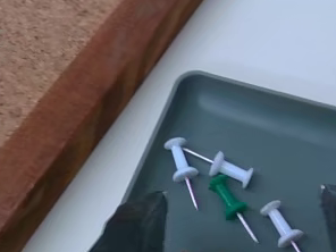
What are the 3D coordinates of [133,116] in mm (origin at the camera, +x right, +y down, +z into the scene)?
(-12, -3, 155)

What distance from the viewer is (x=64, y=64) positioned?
0.16 m

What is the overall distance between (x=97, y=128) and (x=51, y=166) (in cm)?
2.1

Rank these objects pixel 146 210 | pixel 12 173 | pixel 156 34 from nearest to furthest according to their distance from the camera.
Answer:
pixel 146 210 < pixel 12 173 < pixel 156 34

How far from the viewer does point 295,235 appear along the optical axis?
0.12m

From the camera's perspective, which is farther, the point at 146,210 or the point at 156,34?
the point at 156,34

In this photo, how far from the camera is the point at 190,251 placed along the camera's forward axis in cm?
12.9

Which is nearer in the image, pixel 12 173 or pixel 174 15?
pixel 12 173

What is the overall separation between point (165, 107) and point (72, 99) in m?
0.03

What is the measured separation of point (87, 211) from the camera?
0.453ft

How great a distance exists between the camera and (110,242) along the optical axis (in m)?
0.07

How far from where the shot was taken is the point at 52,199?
0.14 m

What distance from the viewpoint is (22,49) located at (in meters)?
0.16

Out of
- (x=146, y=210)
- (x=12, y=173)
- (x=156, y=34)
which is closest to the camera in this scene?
(x=146, y=210)

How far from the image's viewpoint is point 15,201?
129 mm

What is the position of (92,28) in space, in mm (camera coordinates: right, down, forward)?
(-26, -34, 162)

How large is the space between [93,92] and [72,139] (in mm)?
17

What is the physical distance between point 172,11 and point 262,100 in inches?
1.86

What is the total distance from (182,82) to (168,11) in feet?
0.10

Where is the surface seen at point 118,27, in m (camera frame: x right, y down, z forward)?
(-0.017, -0.034, 0.159)

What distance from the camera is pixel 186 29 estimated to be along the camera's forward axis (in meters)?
0.17
